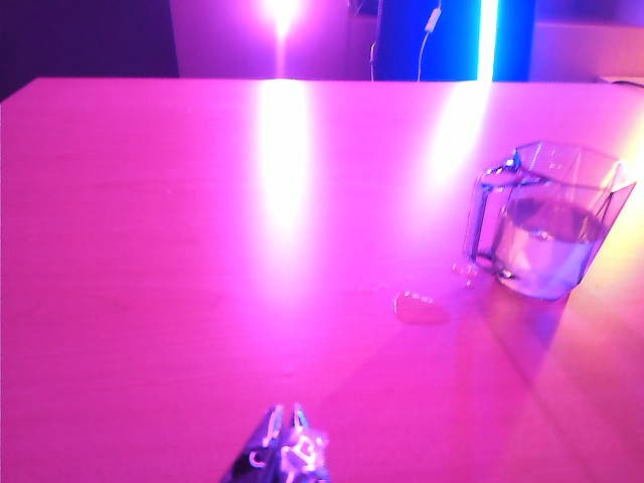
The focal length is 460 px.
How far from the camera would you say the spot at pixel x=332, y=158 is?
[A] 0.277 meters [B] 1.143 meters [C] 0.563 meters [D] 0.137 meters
C
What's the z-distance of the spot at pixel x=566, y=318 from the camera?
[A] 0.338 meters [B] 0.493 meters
A
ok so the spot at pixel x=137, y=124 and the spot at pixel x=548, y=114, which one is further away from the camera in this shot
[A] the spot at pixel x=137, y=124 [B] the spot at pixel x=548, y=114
B
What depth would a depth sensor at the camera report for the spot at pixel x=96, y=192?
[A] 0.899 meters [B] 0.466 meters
B
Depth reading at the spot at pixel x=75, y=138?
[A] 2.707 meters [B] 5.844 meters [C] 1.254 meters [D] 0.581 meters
D
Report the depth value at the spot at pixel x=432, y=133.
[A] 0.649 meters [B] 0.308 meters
A
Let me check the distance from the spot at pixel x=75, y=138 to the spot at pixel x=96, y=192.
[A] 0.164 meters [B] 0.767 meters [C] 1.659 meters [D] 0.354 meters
A
